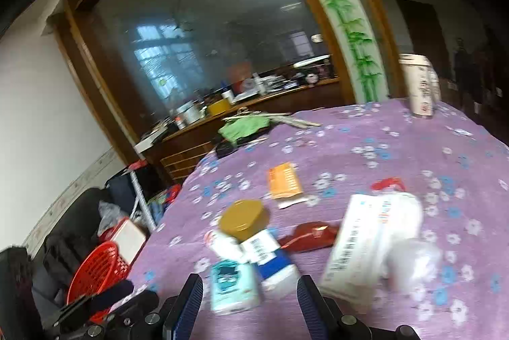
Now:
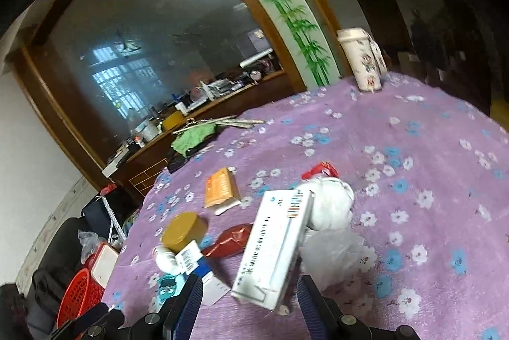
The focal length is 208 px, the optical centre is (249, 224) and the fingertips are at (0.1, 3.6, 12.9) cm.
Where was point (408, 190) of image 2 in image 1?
[460, 217]
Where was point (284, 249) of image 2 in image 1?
[378, 251]
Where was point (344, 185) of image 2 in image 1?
[417, 202]
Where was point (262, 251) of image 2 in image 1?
[356, 250]
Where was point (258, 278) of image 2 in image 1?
[352, 276]
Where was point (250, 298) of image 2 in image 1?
[339, 294]
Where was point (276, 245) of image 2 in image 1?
[368, 246]
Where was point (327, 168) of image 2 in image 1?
[397, 183]
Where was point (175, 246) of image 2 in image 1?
[238, 233]
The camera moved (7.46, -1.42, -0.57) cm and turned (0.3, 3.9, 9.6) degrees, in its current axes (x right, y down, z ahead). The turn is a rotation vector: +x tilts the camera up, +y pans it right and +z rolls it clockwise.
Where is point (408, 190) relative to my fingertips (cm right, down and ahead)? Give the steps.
Same point in image 1: (460, 217)
Lens distortion: too large to triangulate
Depth by eye ≈ 19.0 cm
Right of the camera ≈ 18.8 cm
Down from the camera ≈ -4.0 cm
Offset = (right, down, depth) − fingertips = (18.8, -4.0, 19.0) − (0.1, 3.6, 12.9) = (18.7, -7.6, 6.1) cm
Between the fingers? no
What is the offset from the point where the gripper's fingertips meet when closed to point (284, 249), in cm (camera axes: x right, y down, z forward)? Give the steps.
Same point in image 1: (378, 251)
Lens distortion: too large to triangulate
Depth by eye ≈ 16.8 cm
Right of the camera = (x − centre x) × depth ÷ focal length = (284 − 249) × 16.8 ÷ 208 = 2.8 cm
Down from the camera = (y − centre y) × depth ÷ focal length = (249 − 224) × 16.8 ÷ 208 = 2.0 cm
Offset = (right, down, depth) − fingertips = (2.8, 2.0, 16.8) − (0.1, 3.6, 12.9) = (2.7, -1.6, 3.9) cm
Between the fingers? no
